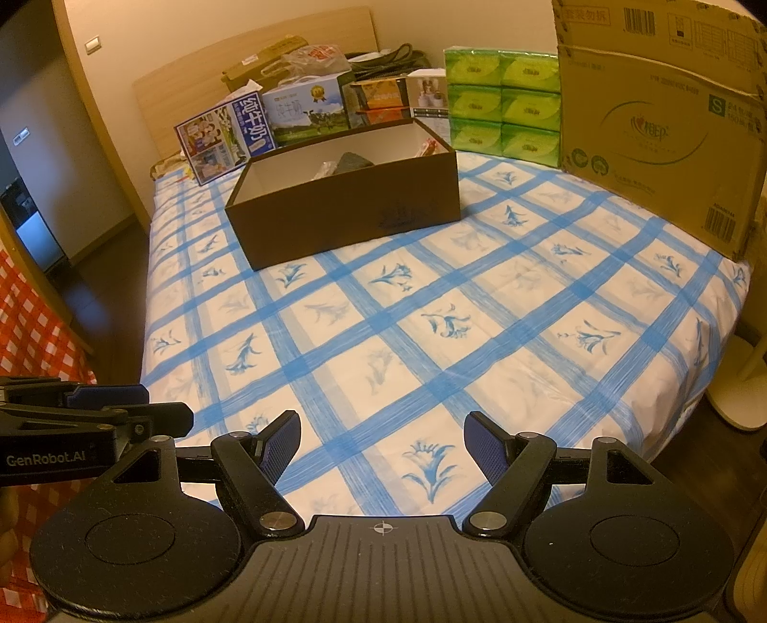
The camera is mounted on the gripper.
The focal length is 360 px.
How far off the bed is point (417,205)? 4.0cm
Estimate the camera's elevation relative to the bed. 29.1cm
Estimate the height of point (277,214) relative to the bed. 8.3cm
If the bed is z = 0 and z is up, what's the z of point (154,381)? 0.0cm
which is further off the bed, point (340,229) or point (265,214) Point (265,214)
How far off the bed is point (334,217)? 5.2cm
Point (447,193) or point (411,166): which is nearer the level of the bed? Point (447,193)
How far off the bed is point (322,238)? 2.4cm
